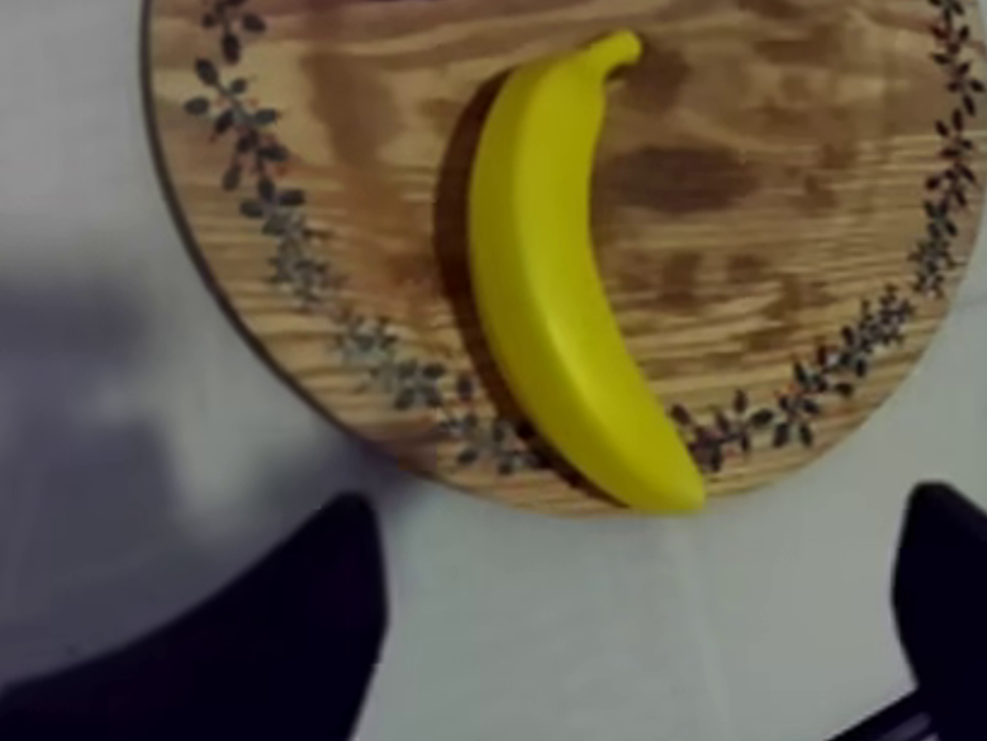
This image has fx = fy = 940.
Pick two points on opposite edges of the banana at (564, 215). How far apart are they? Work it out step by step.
True size ≈ 13.4 cm
Opposite edges: (543, 61), (604, 494)
Size in pixels = √((604 - 543)² + (494 - 61)²) = 437 px
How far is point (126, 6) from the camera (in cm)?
24.6
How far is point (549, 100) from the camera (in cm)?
27.3
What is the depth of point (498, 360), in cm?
27.3
